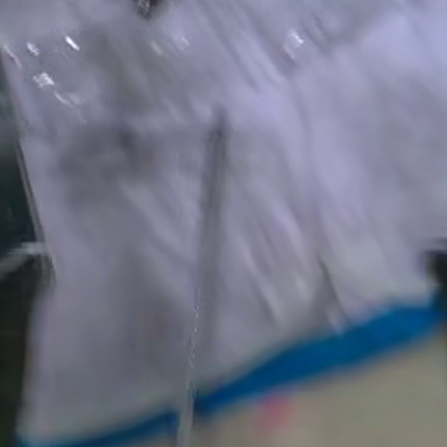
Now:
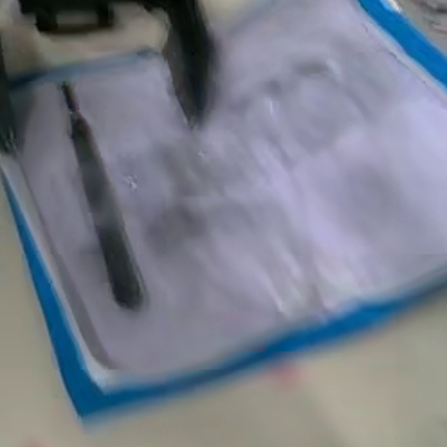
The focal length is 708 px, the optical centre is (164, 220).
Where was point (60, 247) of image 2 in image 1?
out of view
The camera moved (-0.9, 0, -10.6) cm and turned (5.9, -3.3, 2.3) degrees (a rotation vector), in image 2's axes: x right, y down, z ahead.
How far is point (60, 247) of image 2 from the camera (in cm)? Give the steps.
Same point in image 1: out of view, so can't triangulate
Depth by eye ≈ 28.1 cm
